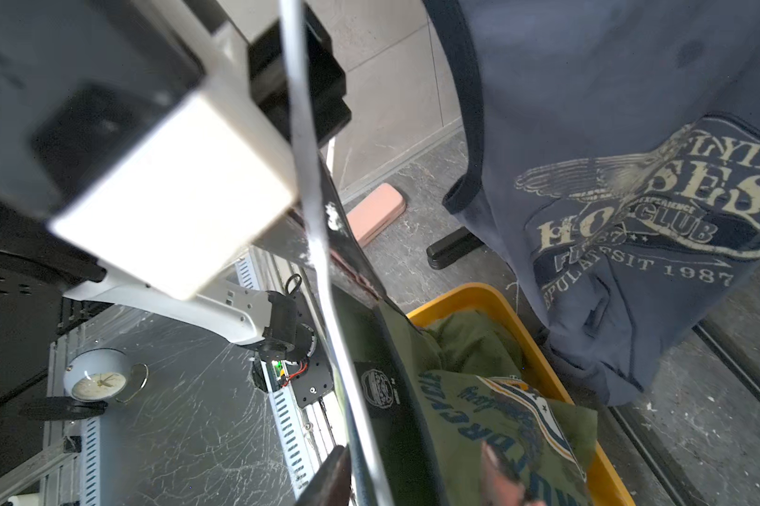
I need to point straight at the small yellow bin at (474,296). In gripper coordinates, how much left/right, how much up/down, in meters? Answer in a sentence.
The gripper should go 0.080 meters to the right and 0.146 meters down.
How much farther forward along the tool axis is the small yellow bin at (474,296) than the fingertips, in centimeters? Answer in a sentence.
The approach depth from the fingertips to the small yellow bin at (474,296) is about 35.7 centimeters.
